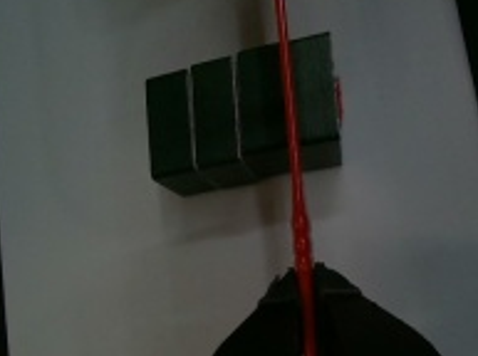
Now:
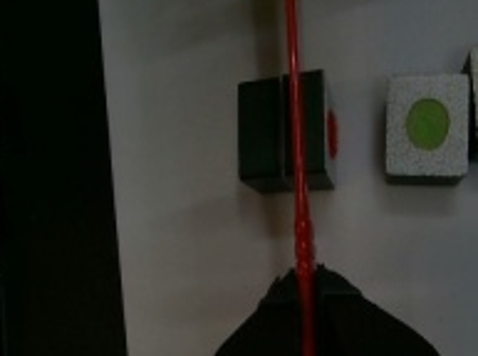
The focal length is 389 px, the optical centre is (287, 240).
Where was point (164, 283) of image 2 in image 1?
[46, 290]
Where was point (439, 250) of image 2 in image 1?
[321, 240]
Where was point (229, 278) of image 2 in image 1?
[113, 281]
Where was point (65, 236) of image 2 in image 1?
out of view
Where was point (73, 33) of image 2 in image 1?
out of view
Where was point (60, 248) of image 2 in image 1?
out of view
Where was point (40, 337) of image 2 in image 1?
out of view
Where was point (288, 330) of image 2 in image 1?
on the gripper
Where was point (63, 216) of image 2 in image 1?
out of view
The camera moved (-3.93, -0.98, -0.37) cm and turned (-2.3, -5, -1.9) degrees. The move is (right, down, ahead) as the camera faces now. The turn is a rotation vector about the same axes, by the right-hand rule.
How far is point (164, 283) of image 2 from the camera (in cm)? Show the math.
Same point in image 1: (46, 290)
Lens distortion: small, but non-square pixels can throw off triangulation
Depth by eye ≈ 21.1 cm
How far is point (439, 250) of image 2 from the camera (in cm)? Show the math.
Same point in image 1: (321, 240)
Lens distortion: small
Corrected for the turn = (321, 240) rotated by (2.3, 5, 1.9) degrees = (356, 226)
Shift in x = 356 - 439 = -83 px
Pixels from centre = 356 - 287 = 69 px
Depth = (focal length × move right - pixels from centre × move ahead) / shift = (389 × (-3.93) - 69 × (-0.37)) / (-83) = (-1528.77 - (-25.53)) / (-83) = -1503.24 / (-83) = 18.1 cm
